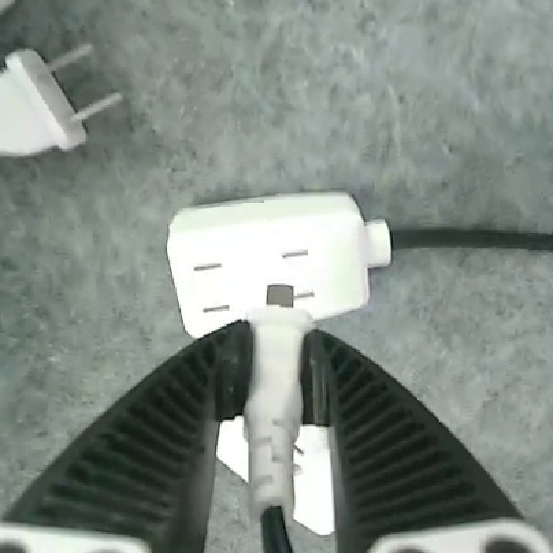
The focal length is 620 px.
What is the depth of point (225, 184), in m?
0.171
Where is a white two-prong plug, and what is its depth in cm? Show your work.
Position in the image: (21, 115)
Edge pixels: (5, 60), (25, 157)
Size in pixels = sqrt((25 - 5)**2 + (157 - 60)**2) = 99 px
True size ~ 2.3 cm
Depth = focal length * true size / size in pixels = 620 * 2.3 / 99 = 14.4 cm
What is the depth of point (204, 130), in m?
0.166
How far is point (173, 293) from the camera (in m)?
0.183
